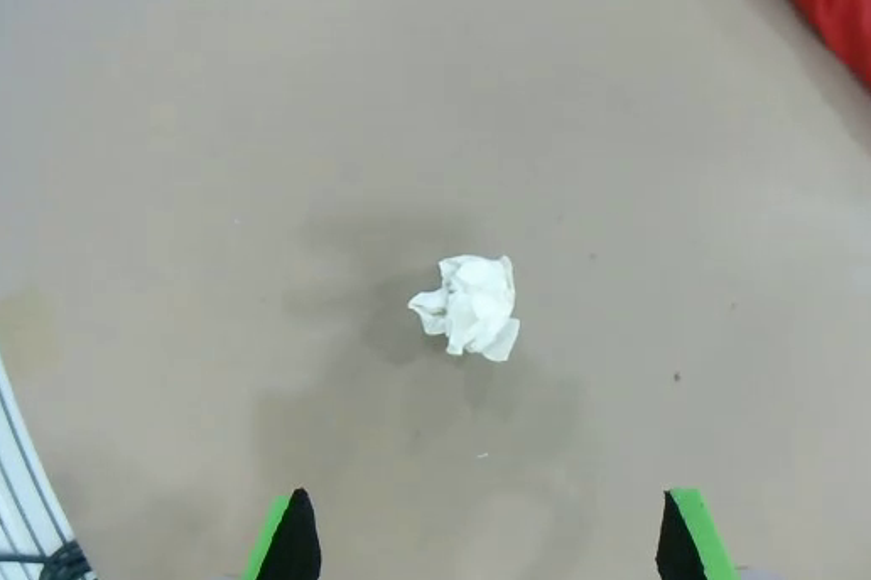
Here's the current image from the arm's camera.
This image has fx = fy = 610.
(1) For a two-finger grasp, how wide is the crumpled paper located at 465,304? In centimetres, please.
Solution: 5.0 cm
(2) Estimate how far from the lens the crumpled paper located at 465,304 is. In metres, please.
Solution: 0.267 m
